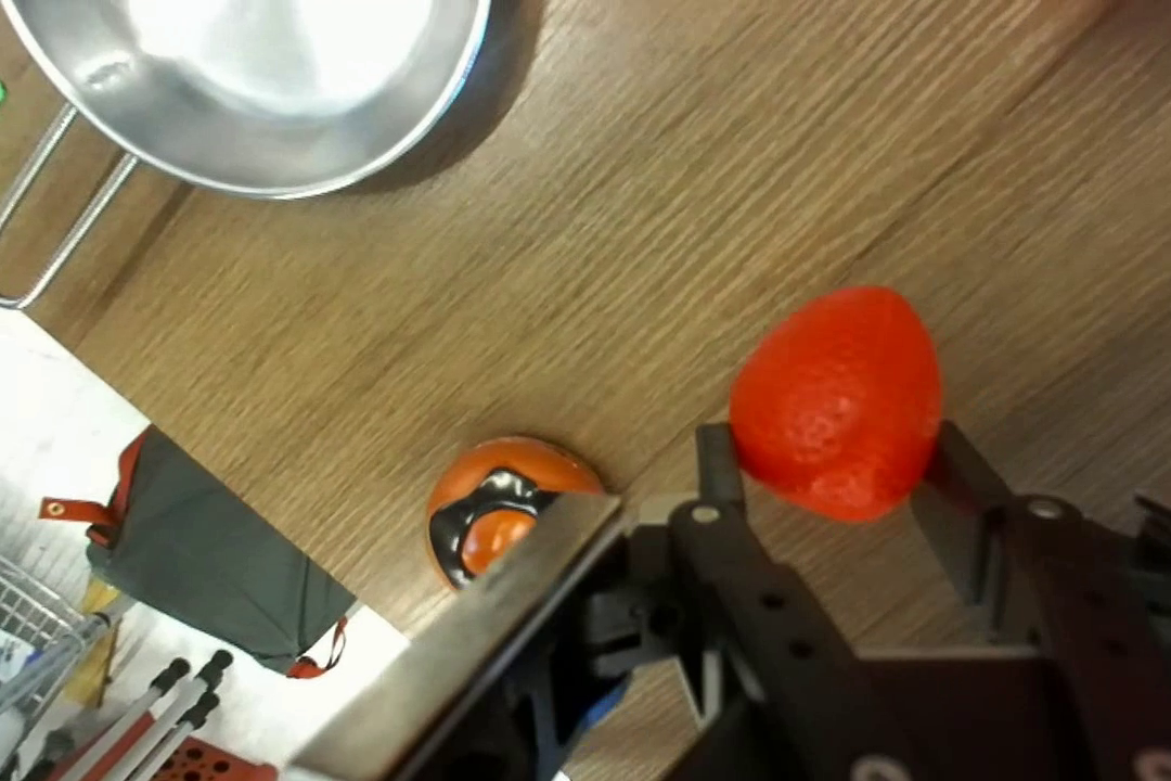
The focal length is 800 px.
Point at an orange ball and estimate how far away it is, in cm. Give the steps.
Pixel: (844, 395)
Endpoints: (778, 496), (914, 311)
Size in pixels = √((914 − 778)² + (496 − 311)²) = 230 px
Physical size ≈ 4.8 cm
Distance from the camera = focal length × physical size ÷ size in pixels = 800 × 4.8 ÷ 230 = 16.7 cm
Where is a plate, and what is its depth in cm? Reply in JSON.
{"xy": [281, 86], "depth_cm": 23.5}
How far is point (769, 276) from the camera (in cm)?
24.4
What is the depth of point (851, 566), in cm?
27.5
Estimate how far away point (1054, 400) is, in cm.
25.0
